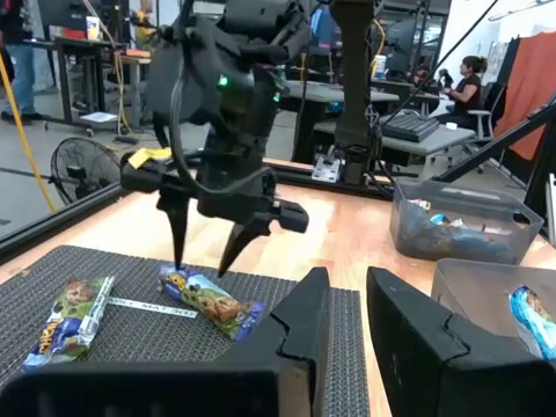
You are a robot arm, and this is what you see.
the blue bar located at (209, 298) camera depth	0.360 metres
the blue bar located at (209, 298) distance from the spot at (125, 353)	0.082 metres
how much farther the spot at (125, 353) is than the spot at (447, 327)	0.249 metres
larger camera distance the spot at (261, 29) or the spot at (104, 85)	The spot at (104, 85)
